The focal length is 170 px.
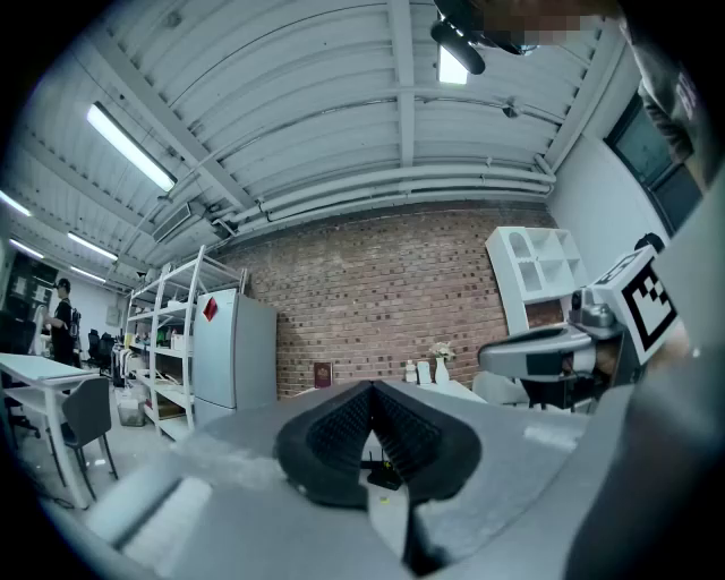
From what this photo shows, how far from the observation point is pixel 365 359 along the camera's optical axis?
1.371m

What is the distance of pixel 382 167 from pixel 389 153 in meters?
0.179

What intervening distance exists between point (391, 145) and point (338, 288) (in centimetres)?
153.1

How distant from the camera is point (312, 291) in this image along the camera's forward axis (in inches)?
63.72

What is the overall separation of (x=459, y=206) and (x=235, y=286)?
8.822ft

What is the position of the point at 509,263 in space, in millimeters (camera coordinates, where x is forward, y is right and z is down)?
(1097, 1110, -245)

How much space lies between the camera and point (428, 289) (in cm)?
144.0

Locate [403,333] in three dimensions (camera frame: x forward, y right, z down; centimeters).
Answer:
(137.8, 30.8, 32.2)

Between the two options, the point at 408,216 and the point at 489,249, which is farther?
the point at 408,216

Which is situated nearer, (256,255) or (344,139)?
(344,139)

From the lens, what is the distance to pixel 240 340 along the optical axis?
3.448 ft

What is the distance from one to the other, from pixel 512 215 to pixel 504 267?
915 millimetres

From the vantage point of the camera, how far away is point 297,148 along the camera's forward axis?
1314 mm

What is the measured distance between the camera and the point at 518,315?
3.423 ft

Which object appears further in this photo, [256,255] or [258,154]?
[256,255]

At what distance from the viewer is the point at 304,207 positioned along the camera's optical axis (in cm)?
160.6

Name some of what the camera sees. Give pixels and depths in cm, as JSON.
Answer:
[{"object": "brick wall", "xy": [374, 282], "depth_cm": 153.8}]

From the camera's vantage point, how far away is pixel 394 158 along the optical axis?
1518mm
